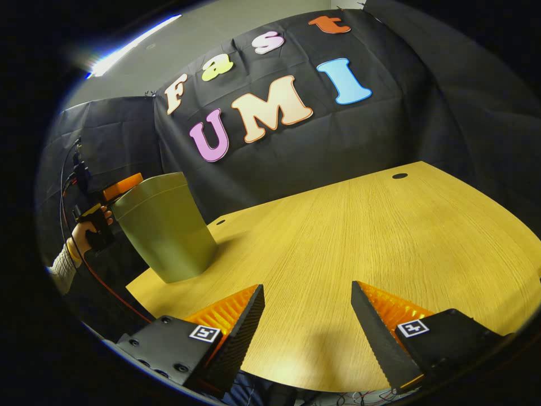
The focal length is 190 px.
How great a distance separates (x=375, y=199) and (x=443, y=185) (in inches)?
7.81

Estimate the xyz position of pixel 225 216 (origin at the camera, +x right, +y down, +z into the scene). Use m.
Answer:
(-0.284, 0.087, 1.131)

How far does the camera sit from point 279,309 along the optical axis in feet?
0.668

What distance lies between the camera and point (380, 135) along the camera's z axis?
613 mm

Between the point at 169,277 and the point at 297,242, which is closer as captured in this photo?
the point at 297,242

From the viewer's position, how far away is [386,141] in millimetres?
609

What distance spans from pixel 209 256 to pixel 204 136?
0.863 m

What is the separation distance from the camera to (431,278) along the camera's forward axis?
133 millimetres

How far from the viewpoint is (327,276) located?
232 mm

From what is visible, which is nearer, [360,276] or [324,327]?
[324,327]

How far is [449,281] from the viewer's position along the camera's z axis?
0.112m

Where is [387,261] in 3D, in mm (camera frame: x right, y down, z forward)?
(156, 88, 200)

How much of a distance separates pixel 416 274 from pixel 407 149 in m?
0.675

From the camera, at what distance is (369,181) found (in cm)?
58.6

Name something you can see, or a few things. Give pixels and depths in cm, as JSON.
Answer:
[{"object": "bin", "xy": [164, 225], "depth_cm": 38.1}]

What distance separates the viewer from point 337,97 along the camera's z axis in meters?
0.637

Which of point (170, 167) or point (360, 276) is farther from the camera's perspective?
point (170, 167)
